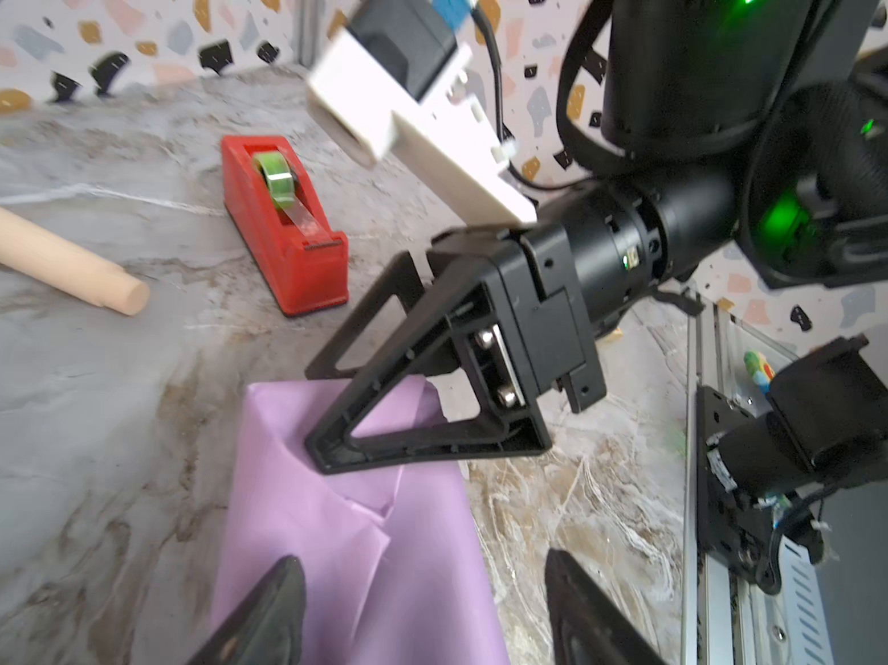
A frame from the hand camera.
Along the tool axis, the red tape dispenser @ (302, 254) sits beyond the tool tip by 0.231 meters.
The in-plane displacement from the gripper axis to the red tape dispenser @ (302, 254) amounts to 0.090 meters to the left and 0.026 meters up.
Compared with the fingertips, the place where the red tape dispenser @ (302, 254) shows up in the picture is higher.
